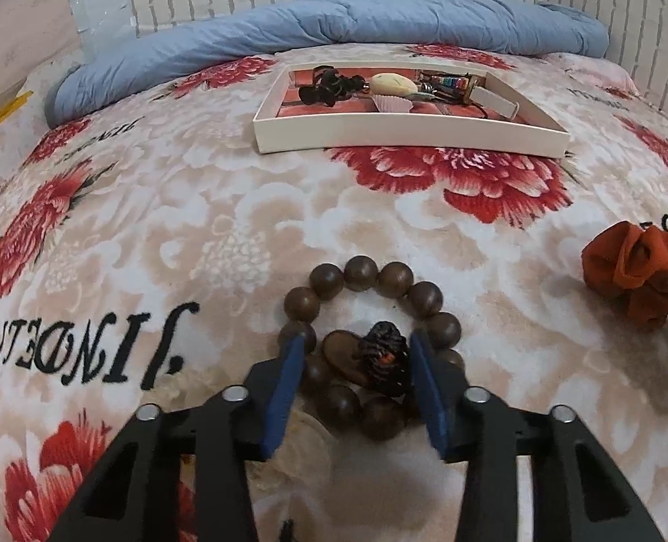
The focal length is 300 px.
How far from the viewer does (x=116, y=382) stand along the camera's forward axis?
0.437ft

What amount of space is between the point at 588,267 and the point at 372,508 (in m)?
0.18

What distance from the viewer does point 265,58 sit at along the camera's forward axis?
591mm

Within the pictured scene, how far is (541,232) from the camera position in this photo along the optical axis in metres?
0.19

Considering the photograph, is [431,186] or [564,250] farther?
[431,186]

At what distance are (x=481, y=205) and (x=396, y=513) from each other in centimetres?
20.6

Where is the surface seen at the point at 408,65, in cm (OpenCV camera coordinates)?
(11.1, -32.0, 38.0)

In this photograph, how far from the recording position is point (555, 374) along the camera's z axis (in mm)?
117

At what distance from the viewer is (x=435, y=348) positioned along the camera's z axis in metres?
0.13

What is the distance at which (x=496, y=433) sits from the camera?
5.6 cm

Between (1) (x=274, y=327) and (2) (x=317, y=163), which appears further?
(2) (x=317, y=163)

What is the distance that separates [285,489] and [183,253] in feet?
0.53

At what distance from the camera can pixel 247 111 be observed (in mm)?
345

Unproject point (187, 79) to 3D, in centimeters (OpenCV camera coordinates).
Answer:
(-37.4, -46.7, 57.4)

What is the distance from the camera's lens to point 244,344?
0.15m

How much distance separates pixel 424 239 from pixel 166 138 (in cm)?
34.9

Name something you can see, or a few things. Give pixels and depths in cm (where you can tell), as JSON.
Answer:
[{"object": "white tray", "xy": [404, 135], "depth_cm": 24.7}, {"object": "blanket", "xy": [160, 225], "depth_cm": 21.2}, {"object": "wooden bead bracelet", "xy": [373, 343]}]

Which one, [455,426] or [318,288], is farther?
[318,288]
